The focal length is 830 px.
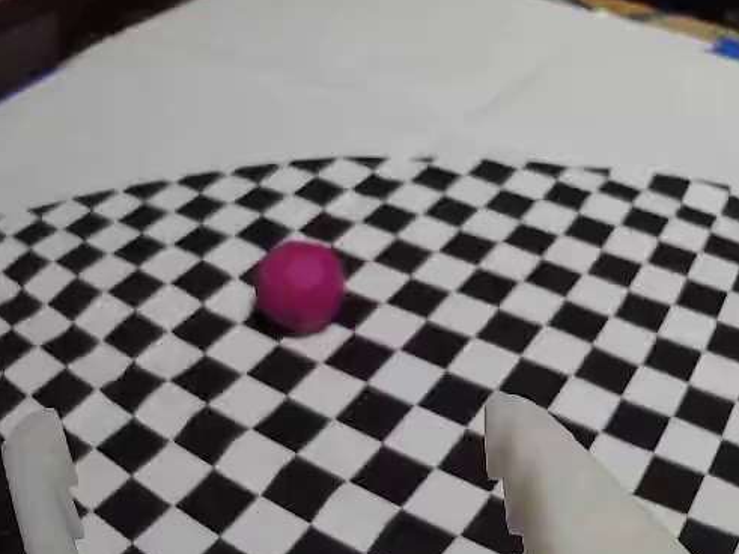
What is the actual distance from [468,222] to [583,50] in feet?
0.743

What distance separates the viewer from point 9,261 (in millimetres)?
359

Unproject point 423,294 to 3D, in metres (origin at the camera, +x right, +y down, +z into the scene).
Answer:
(0.022, 0.007, 0.330)

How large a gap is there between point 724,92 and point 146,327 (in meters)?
0.379

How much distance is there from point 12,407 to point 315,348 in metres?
0.122

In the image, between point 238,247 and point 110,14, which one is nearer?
point 238,247

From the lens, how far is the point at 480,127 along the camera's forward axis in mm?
440

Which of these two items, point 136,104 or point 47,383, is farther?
point 136,104

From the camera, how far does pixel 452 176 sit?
400mm

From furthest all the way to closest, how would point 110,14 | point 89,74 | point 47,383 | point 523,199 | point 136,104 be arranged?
point 110,14 → point 89,74 → point 136,104 → point 523,199 → point 47,383

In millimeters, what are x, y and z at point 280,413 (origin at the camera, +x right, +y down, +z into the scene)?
(-31, 47, 282)

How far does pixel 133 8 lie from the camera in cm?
130.3

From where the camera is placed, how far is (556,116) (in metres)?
0.447

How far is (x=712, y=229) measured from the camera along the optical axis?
0.358m

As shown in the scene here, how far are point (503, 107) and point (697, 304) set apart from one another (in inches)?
7.41

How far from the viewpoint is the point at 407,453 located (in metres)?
0.265

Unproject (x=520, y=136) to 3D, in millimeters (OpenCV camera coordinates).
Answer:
(80, -75, 432)

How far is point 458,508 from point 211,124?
28.7 cm

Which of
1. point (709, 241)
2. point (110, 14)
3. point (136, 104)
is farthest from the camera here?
point (110, 14)

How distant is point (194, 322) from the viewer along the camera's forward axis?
1.051 ft

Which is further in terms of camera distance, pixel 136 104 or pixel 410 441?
pixel 136 104

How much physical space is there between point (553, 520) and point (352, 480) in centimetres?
17.5

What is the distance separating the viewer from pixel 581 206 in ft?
1.231
